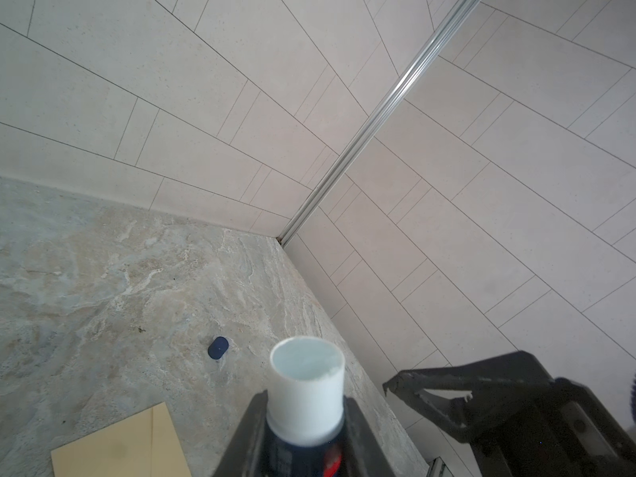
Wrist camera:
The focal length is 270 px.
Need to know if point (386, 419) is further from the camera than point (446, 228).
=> no
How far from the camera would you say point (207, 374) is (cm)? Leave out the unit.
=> 38.4
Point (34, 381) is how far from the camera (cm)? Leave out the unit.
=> 24.5
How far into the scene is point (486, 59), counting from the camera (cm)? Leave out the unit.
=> 72.2
